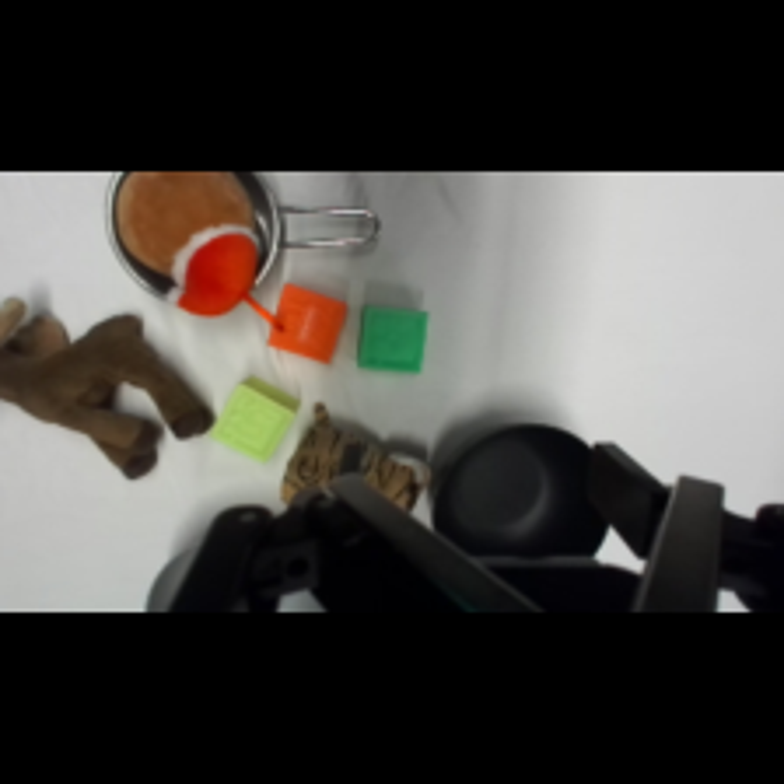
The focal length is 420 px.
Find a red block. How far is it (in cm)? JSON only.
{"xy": [309, 323], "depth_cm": 35.9}
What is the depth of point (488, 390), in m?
0.436
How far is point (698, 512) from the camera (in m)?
0.096
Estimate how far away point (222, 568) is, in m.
0.085
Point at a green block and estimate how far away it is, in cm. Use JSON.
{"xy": [393, 337], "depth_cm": 38.2}
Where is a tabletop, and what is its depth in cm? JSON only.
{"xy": [596, 299], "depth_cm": 43.0}
